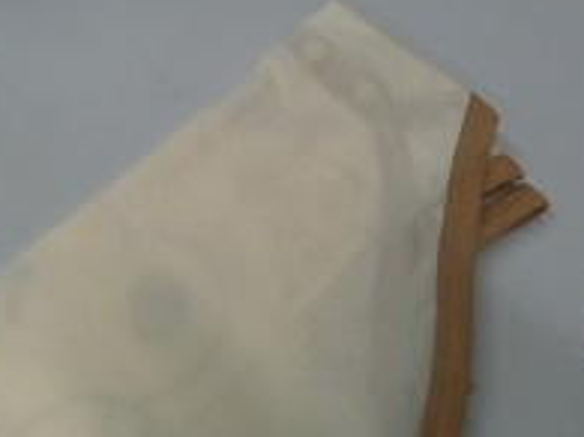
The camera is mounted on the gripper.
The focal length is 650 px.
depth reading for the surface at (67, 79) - 27.1 cm.
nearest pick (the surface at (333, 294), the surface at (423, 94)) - The surface at (333, 294).
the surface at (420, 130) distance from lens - 24.6 cm.
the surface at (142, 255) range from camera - 22.1 cm.
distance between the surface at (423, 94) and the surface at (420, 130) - 1.5 cm.
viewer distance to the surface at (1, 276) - 21.4 cm.
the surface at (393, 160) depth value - 24.2 cm.
